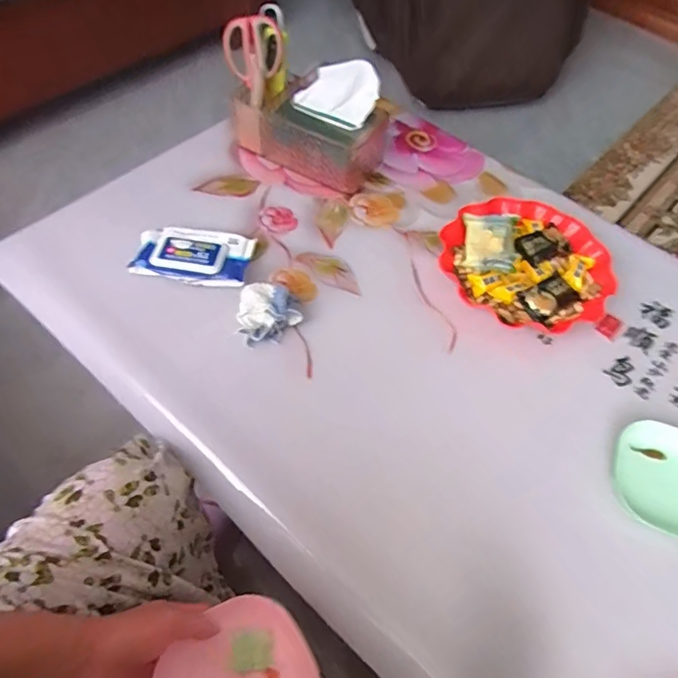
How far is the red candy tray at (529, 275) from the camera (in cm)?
70.6
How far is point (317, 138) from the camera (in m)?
0.720
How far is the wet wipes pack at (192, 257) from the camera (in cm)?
69.3
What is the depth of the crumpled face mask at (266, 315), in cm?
63.6
